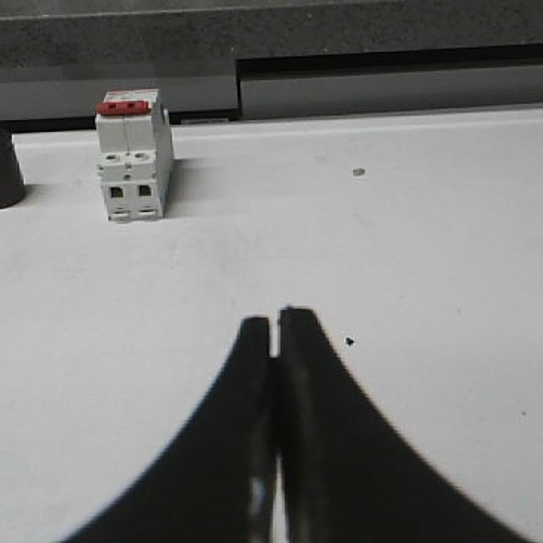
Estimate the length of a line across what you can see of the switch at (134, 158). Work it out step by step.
True span ≈ 8.4 cm
Edges: (132, 89), (137, 220)
Apparent span = √((137 - 132)² + (220 - 89)²) = 131 px
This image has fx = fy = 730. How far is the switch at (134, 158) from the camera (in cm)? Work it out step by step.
Distance = focal length × true span / apparent span = 730 × 8.4 / 131 = 46.8 cm
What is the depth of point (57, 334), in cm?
37.9
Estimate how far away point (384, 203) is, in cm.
46.6
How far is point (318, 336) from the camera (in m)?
0.102
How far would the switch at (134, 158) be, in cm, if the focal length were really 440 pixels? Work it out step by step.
Distance = focal length × true span / apparent span = 440 × 8.4 / 131 = 28.2 cm
